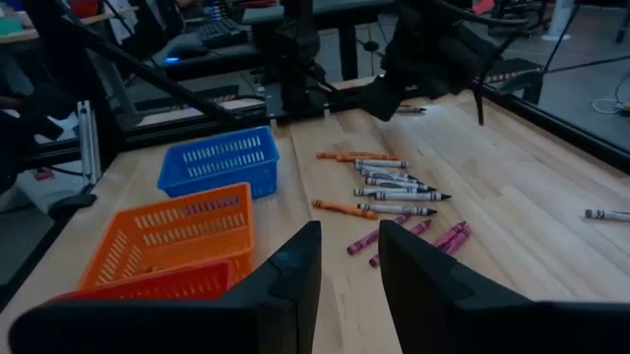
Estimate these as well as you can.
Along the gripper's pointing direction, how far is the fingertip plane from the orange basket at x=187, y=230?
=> 234 millimetres.
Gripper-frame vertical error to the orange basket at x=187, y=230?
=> Down 134 millimetres.
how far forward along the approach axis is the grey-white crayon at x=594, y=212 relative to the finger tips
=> 206 millimetres.
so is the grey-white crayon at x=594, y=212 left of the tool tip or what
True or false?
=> False.
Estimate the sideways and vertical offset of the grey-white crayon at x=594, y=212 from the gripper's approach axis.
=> Right 280 millimetres; down 97 millimetres.
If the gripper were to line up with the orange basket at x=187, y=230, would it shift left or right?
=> Left.
